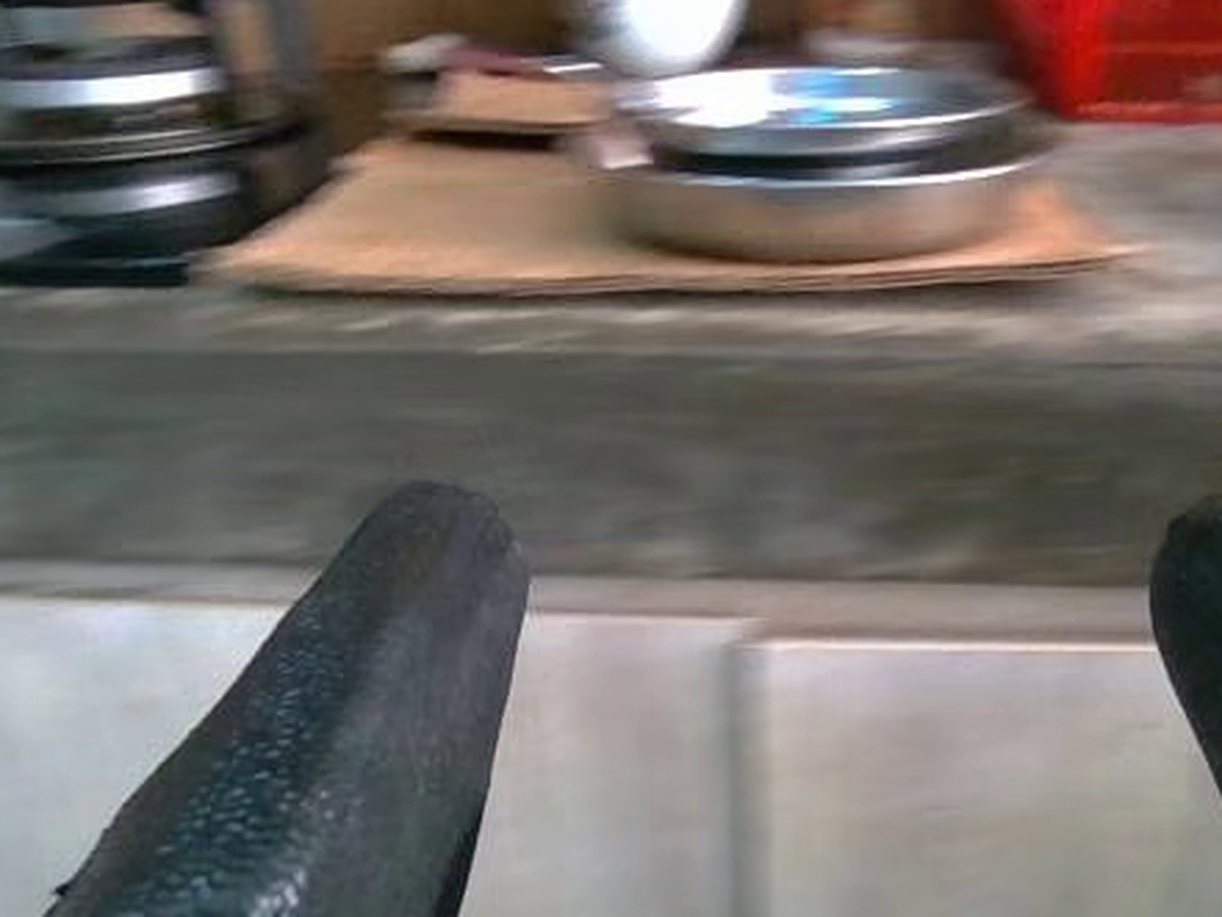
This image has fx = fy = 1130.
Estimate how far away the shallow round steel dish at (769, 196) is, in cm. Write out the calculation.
Physical span ~ 12.3 cm
Endpoints: (612, 200), (1016, 192)
Span in the image = sqrt((1016 - 612)**2 + (200 - 192)**2) = 404 px
Depth = focal length * physical span / span in the image = 1130 * 12.3 / 404 = 34.4 cm
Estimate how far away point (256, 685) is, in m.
0.07
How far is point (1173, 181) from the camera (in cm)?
47.4
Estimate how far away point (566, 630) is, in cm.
34.6
